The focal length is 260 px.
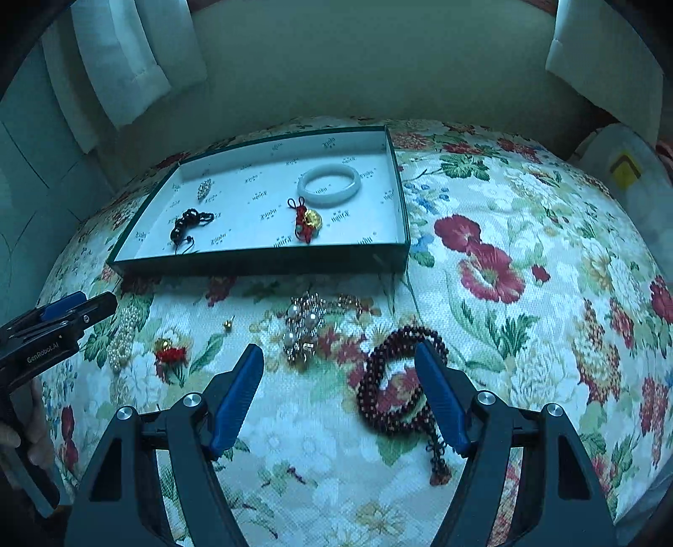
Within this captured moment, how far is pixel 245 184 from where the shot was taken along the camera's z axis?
11.91 inches

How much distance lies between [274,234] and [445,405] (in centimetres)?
21.0

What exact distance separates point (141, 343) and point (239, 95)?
537 mm

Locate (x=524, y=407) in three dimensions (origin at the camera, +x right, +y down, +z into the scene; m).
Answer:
(0.126, 0.085, 0.126)

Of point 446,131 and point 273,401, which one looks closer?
point 273,401

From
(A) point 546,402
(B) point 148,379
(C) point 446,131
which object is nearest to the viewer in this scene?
(A) point 546,402

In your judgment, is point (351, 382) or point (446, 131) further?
point (446, 131)

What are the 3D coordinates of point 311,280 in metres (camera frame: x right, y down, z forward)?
(-0.023, -0.001, 0.207)

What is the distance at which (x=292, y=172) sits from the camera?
0.987 ft

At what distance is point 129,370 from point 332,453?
0.653 feet

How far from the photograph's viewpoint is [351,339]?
0.174m

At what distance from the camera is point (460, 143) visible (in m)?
0.356

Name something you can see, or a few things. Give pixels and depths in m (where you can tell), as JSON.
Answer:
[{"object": "tiny gold bead", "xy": [228, 324], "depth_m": 0.191}, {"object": "dark red bead strand", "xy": [396, 389]}, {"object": "green-walled box", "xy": [261, 259], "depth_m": 0.194}, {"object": "small red-and-gold charm", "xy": [170, 351], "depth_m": 0.167}, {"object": "white bangle", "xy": [329, 184]}, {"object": "black bead bracelet", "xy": [189, 222]}]

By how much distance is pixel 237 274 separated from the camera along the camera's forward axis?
215 millimetres

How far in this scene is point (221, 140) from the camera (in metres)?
0.484

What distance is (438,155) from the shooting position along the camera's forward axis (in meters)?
0.299

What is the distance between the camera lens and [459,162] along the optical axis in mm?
286

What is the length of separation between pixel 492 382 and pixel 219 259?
225 mm
